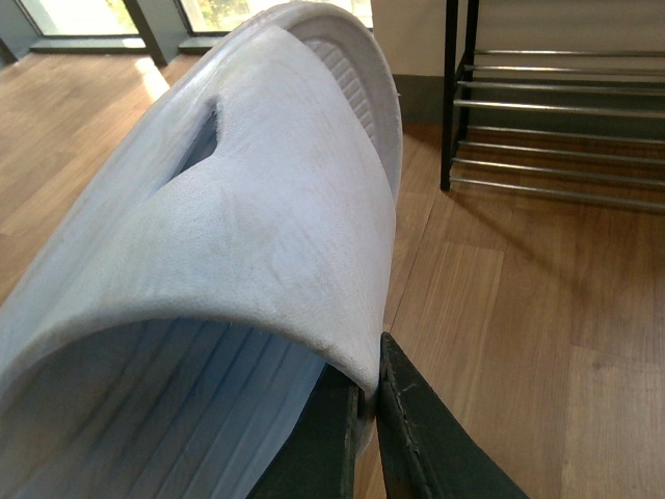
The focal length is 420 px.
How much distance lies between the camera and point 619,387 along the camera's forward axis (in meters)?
0.521

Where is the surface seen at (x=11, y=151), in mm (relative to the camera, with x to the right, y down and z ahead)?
(-970, -312, 1238)

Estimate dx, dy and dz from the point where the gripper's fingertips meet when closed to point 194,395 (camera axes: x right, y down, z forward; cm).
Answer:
(-5.3, 2.4, 3.5)

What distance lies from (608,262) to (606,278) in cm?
2.9

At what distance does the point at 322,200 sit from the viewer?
3.34 inches

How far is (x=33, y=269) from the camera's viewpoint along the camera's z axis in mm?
89

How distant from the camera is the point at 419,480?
61 mm

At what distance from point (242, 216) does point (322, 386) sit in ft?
0.109

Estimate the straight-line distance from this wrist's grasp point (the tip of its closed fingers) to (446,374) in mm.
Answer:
508

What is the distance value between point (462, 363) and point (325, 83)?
529 millimetres

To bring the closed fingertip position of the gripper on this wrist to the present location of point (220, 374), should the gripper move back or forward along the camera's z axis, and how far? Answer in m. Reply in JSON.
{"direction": "forward", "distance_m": 0.042}

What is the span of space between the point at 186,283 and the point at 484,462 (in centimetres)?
5.2

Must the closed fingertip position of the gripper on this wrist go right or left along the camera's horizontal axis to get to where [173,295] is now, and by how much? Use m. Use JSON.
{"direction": "left", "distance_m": 0.031}

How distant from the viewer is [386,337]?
0.287ft

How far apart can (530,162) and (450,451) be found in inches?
32.34

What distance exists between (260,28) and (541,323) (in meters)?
0.594

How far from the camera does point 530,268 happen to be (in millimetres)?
646

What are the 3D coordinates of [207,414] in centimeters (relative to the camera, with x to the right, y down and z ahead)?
(-4.1, 5.3, 13.5)

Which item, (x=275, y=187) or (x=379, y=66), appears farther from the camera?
(x=379, y=66)

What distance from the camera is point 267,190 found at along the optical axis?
7.7 centimetres

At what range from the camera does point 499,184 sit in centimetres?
74.8

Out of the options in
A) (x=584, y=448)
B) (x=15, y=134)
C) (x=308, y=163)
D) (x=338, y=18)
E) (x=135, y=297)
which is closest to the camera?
(x=135, y=297)

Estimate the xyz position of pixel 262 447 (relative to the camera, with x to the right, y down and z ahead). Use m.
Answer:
(-0.023, 0.062, 0.133)

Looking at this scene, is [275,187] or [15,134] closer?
[275,187]

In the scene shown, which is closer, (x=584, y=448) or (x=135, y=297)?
(x=135, y=297)

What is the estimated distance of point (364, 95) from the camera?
0.168 meters

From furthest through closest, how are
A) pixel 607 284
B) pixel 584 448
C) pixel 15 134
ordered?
1. pixel 15 134
2. pixel 607 284
3. pixel 584 448
